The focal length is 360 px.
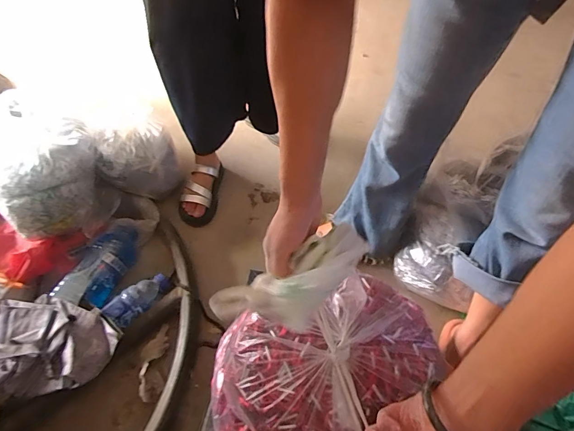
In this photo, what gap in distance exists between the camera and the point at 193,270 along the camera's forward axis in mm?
914

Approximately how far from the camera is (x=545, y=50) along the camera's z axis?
1255 millimetres

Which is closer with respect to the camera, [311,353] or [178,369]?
[311,353]

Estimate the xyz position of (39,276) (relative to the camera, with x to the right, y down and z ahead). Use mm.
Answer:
(-592, 147, 895)

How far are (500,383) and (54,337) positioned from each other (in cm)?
81.0

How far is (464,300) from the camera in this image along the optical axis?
2.584 ft

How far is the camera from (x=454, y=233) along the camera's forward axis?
76.8 cm

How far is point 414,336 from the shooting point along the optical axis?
0.515 metres

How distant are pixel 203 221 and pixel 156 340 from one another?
348 millimetres

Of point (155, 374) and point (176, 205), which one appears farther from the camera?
point (176, 205)

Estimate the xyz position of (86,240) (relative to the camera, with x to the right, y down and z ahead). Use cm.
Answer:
(-51.1, 6.3, 95.1)

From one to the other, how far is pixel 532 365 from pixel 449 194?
56.3cm

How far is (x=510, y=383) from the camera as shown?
26.4cm

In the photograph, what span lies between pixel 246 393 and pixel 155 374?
392mm

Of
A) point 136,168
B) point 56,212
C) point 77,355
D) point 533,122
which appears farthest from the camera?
point 533,122

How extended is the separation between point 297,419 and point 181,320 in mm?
459

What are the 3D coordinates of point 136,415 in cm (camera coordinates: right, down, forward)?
(-30.2, 40.0, 74.1)

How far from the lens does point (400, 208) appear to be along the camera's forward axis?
770 millimetres

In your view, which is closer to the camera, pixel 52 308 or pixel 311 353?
pixel 311 353

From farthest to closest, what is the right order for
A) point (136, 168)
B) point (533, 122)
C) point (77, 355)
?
point (533, 122) → point (136, 168) → point (77, 355)

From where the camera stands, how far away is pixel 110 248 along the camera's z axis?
91.6 centimetres

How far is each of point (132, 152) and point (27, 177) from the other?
0.243 meters

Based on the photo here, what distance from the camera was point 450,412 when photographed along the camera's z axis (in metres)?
0.306
